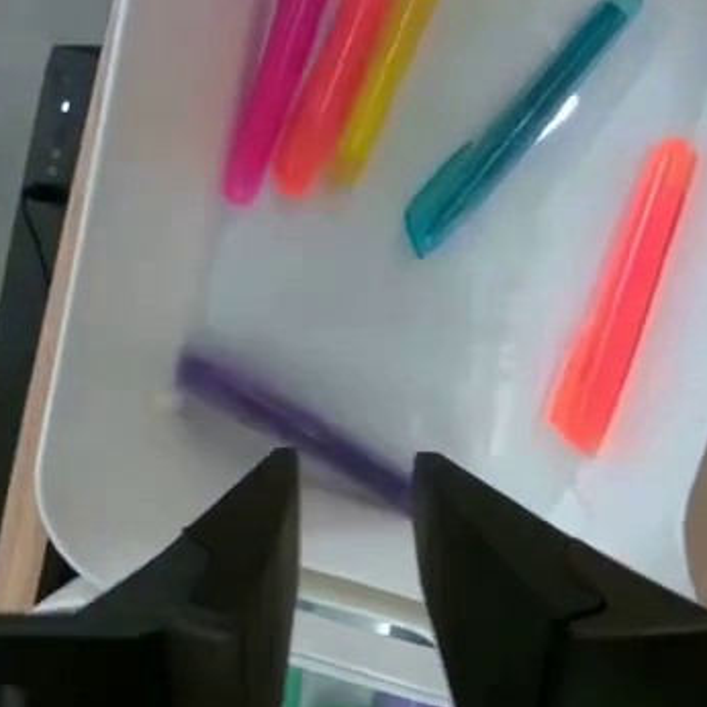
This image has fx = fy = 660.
The orange marker at pixel [595, 372] has a depth from the camera of 182 millimeters.
In reality, the orange marker at pixel [595, 372] is 14 millimeters wide.
At its longest, the orange marker at pixel [595, 372] measures roughly 84 millimeters.
A string stretched from the pink-capped marker at pixel [283, 68] to the purple marker at pixel [209, 379] would measure 87 millimeters.
